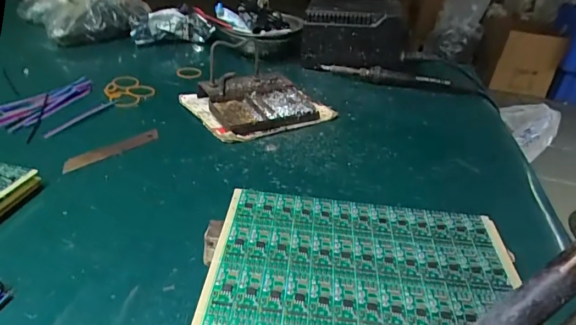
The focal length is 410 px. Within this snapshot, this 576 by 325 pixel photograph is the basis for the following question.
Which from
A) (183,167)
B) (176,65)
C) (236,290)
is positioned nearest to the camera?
(236,290)

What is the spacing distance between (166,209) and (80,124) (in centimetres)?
16.4

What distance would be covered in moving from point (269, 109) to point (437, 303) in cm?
30.7

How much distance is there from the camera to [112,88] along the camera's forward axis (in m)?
0.495

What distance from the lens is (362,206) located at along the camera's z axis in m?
0.268

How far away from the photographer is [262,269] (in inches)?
8.60

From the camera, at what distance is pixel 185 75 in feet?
1.863

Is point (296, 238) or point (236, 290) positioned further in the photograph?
point (296, 238)

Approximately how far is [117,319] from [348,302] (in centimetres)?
13.3

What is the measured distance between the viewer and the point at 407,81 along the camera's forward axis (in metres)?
0.599

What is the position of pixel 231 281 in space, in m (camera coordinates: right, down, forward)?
(-0.028, 0.060, 0.209)

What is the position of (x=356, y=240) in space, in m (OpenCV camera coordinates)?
(0.040, 0.045, 0.242)

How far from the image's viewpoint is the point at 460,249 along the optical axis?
9.54 inches

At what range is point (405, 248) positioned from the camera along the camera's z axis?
0.240 meters

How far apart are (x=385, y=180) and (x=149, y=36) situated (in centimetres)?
44.5

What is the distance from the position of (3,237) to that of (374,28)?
0.501m

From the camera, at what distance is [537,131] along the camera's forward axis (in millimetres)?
933

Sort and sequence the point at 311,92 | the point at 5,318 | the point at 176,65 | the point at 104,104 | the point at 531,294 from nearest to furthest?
the point at 531,294 < the point at 5,318 < the point at 104,104 < the point at 311,92 < the point at 176,65

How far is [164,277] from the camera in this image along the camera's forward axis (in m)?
0.266

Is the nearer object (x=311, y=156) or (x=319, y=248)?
(x=319, y=248)

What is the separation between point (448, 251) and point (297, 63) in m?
0.450

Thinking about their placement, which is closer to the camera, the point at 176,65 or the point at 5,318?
the point at 5,318

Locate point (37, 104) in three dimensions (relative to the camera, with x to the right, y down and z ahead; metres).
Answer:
(-0.263, -0.061, 0.435)
